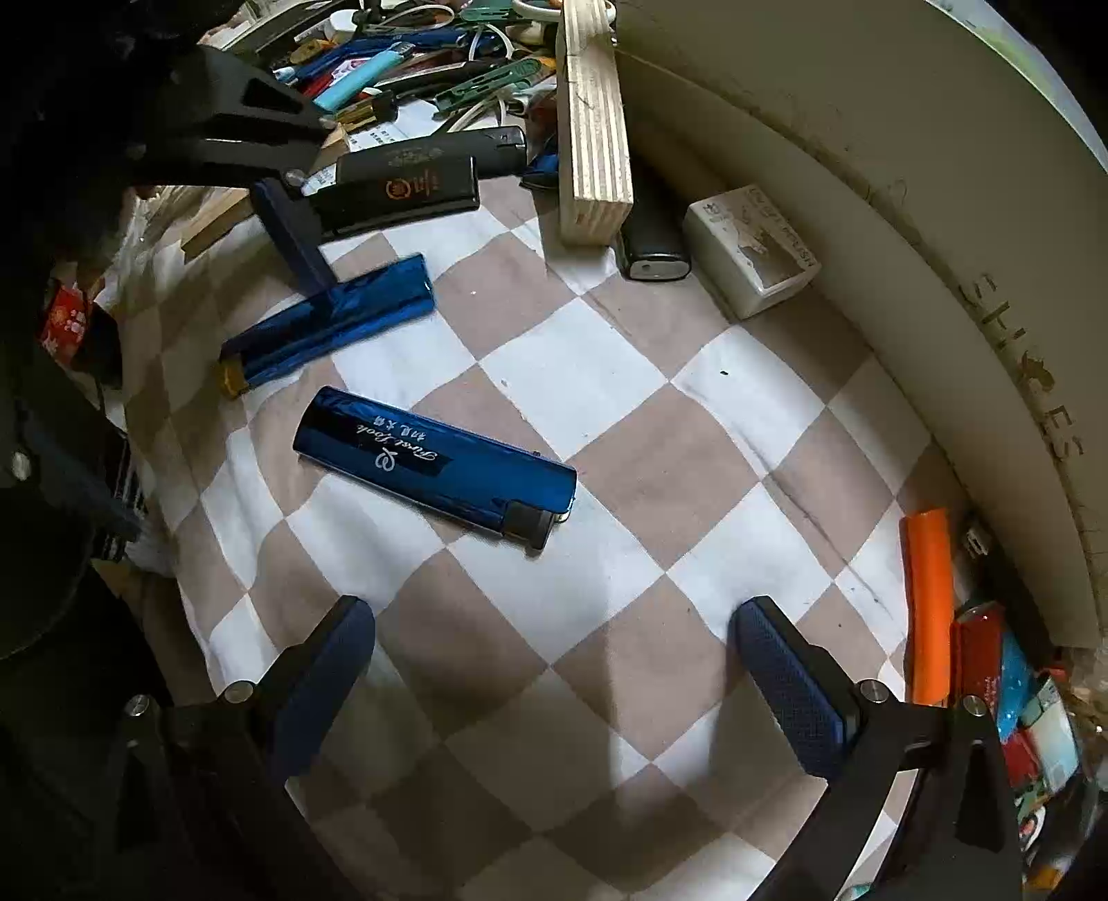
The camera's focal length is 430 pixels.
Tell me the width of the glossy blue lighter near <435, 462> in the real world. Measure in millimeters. Something like 24 mm.
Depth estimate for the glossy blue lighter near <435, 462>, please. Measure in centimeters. Maybe 11.5 cm.
